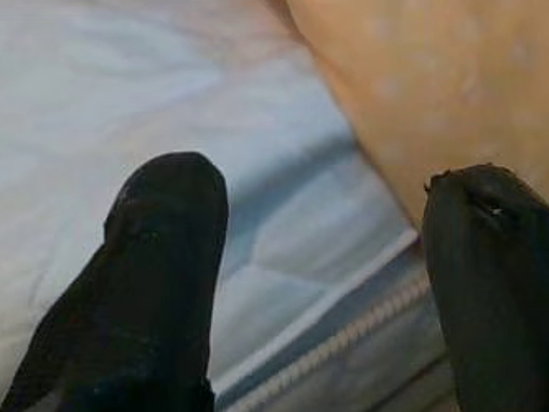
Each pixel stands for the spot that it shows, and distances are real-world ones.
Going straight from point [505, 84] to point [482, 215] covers 25.4 centimeters.
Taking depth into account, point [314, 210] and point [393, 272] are 7.4 centimeters apart.
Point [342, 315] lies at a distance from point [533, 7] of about 18.6 centimeters.
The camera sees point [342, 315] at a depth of 37.2 centimeters.
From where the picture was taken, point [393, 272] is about 37.9 centimeters away.
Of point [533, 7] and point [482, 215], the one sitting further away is point [533, 7].
